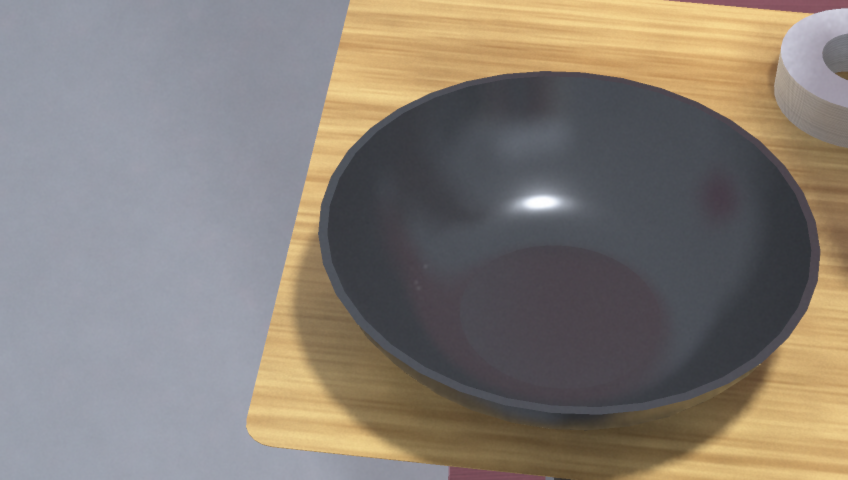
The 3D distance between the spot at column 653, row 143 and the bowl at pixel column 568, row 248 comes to 49mm.
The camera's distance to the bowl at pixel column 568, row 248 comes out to 726mm.
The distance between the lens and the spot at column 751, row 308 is 684mm.
